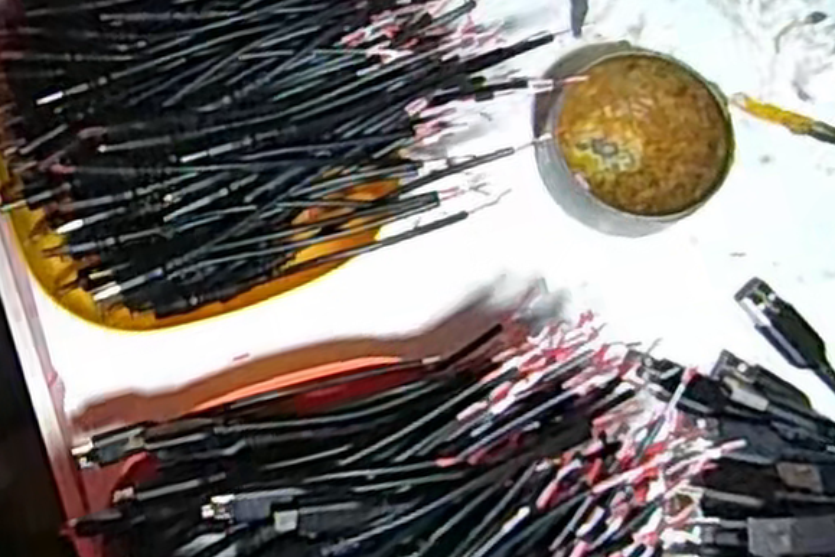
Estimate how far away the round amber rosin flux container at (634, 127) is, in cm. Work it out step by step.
Edges: (534, 138), (735, 138)
Physical span: about 7.5 cm
Span in the image = 735 - 534 = 201 px
Focal length: about 1060 px
Depth = focal length * physical span / span in the image = 1060 * 7.5 / 201 = 39.6 cm
